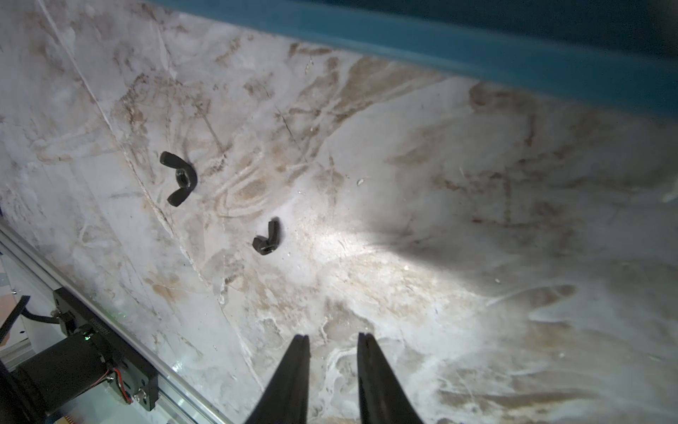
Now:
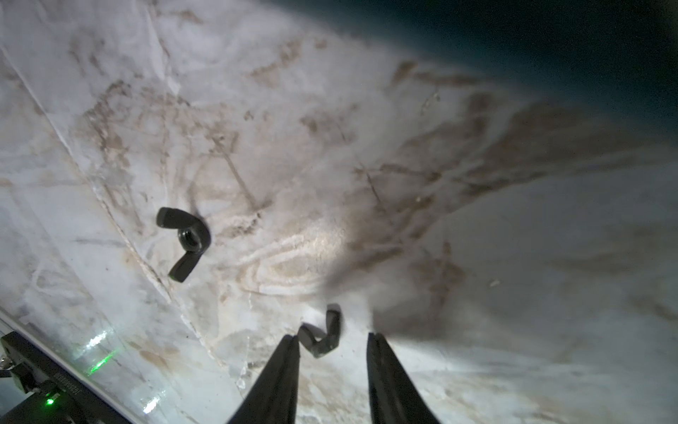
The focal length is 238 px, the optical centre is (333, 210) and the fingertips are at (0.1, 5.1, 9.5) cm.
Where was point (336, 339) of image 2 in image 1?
[277, 244]
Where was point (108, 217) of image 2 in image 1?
[133, 173]
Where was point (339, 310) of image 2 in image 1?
[278, 221]
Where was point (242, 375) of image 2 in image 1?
[221, 291]
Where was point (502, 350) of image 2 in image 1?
[373, 232]
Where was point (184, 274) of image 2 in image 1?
[178, 201]
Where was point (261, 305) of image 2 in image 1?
[231, 226]
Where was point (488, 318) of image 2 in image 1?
[361, 208]
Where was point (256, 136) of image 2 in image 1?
[220, 100]
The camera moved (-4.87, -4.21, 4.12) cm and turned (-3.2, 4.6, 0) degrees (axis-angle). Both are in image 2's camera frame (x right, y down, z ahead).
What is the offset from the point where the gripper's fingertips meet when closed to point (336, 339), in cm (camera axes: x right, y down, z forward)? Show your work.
Same point in image 1: (277, 244)
Lens distortion: small
Corrected for the turn = (277, 244) rotated by (3.2, -4.6, 0) degrees = (257, 231)
Disparity in y = 231 - 339 = -108 px
Pixels from centre = 231 - 210 = 21 px
Depth = (focal length · move down - pixels from centre · move ahead) / disparity = (238 · (-4.21) - 21 · 4.12) / (-108) = (-1001.98 - 86.52) / (-108) = -1088.5 / (-108) = 10.1 cm
Right of the camera ≈ 0.1 cm
Down from the camera ≈ 5.1 cm
Offset = (right, down, depth) - fingertips = (0.1, 5.1, 10.1) - (0.1, 5.1, 9.5) = (0.0, 0.0, 0.6) cm
Between the fingers? yes
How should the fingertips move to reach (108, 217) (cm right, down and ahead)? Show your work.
Same point in image 1: (133, 173)
Lens distortion: small
Corrected for the turn = (133, 173) rotated by (3.2, -4.6, 0) degrees = (95, 156)
Disparity in y = 156 - 217 = -61 px
Pixels from centre = 156 - 210 = -54 px
Depth = (focal length · move down - pixels from centre · move ahead) / disparity = (238 · (-4.21) - (-54) · 4.12) / (-61) = (-1001.98 - (-222.48)) / (-61) = -779.5 / (-61) = 12.8 cm
Right of the camera = (x - centre x) · depth / focal length = (108 - 333) · 12.8 / 238 = -12.1 cm
Down from the camera = (y - centre y) · depth / focal length = (217 - 210) · 12.8 / 238 = 0.4 cm
Offset = (right, down, depth) - fingertips = (-12.1, 0.4, 12.8) - (0.1, 5.1, 9.5) = (-12.2, -4.7, 3.3) cm
Between the fingers? no
